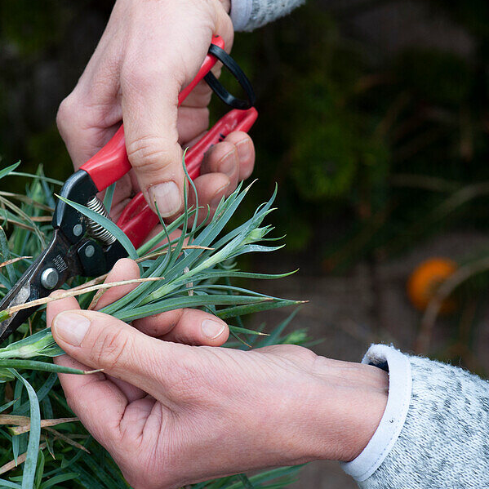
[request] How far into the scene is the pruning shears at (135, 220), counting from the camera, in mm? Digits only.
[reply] 539
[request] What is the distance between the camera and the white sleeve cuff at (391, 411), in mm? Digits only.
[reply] 459
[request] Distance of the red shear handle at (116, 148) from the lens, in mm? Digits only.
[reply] 529
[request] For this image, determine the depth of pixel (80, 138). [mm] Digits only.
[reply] 569
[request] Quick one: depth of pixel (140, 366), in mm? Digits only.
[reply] 435
